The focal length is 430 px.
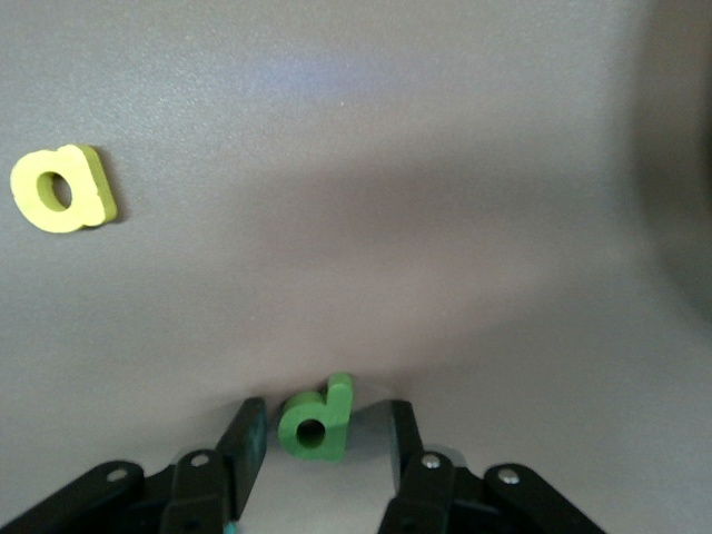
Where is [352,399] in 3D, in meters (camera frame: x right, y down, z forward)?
(-0.002, 0.045, 0.149)

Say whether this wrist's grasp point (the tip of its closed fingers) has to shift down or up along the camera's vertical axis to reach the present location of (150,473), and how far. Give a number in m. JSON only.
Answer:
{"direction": "down", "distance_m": 0.018}

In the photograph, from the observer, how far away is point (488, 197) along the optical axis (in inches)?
5.43

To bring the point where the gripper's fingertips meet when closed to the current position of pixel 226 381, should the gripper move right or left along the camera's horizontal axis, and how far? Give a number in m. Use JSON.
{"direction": "left", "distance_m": 0.036}

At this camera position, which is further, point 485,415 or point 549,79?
point 485,415

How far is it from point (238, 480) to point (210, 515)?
0.127 ft

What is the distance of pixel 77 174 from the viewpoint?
0.13 meters

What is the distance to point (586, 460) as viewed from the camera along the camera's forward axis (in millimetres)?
164

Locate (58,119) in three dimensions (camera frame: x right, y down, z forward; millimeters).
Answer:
(-91, -45, 130)

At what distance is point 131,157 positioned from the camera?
133mm

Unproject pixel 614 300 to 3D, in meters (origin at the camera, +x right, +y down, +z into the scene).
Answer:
(0.088, 0.011, 0.148)

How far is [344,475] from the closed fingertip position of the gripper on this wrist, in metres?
0.02

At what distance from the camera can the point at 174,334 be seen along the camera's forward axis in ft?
0.49

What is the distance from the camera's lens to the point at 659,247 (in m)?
0.14

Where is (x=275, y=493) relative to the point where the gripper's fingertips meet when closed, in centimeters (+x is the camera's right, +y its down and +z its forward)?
(-2.2, 2.8, 0.2)

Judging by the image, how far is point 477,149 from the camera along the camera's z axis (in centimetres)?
13.4

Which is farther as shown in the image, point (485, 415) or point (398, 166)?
point (485, 415)

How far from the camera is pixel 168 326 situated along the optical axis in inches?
5.80

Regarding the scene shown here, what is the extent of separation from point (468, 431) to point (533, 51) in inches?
5.12

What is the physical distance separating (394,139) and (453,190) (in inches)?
0.97

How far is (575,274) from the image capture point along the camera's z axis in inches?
5.71

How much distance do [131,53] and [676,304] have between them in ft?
0.64

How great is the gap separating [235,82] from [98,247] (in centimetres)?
7.0

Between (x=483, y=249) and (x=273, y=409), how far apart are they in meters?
0.09
